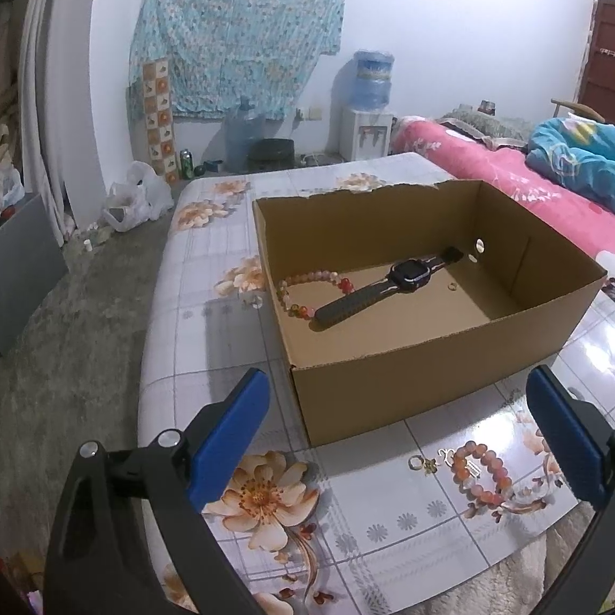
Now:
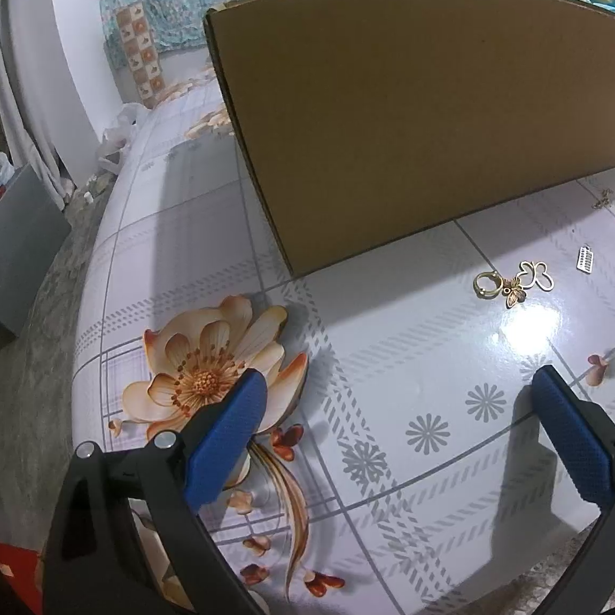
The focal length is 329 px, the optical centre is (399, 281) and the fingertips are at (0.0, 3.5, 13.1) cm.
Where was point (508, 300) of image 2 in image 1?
[427, 471]
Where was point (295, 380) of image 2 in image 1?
[312, 502]
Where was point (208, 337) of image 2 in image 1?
[259, 473]
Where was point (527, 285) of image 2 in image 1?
[439, 463]
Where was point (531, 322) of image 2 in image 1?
[438, 483]
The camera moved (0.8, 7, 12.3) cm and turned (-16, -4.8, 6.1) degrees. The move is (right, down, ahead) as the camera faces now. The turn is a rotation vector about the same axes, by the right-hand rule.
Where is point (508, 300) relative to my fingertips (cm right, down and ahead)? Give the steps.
Same point in image 1: (427, 471)
Lens distortion: too large to triangulate
Depth by eye ≈ 13.7 cm
Right of the camera ≈ 4.8 cm
Down from the camera ≈ 0.8 cm
Offset = (right, down, depth) - fingertips = (4.8, 0.8, 13.7) - (0.0, 3.5, 13.1) = (4.8, -2.7, 0.6) cm
Between the fingers? no
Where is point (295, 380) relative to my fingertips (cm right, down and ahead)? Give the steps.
Same point in image 1: (312, 502)
Lens distortion: too large to triangulate
Depth by eye ≈ 11.6 cm
Right of the camera ≈ -3.9 cm
Down from the camera ≈ 3.7 cm
Offset = (right, down, depth) - fingertips = (-3.9, 3.7, 11.6) - (0.0, 3.5, 13.1) = (-3.9, 0.2, -1.5) cm
Between the fingers? maybe
